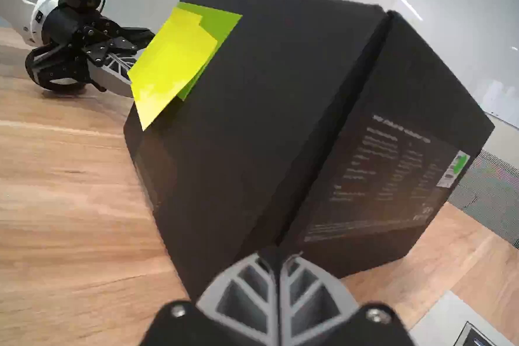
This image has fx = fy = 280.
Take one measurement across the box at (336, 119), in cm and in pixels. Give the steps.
Real span ≈ 25.7 cm
Edge pixels: (129, 151), (472, 99)
Span in pixels = √((472 − 129)² + (151 − 99)²) = 347 px
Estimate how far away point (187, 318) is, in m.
0.07
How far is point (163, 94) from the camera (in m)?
0.19
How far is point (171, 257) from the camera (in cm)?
15.8
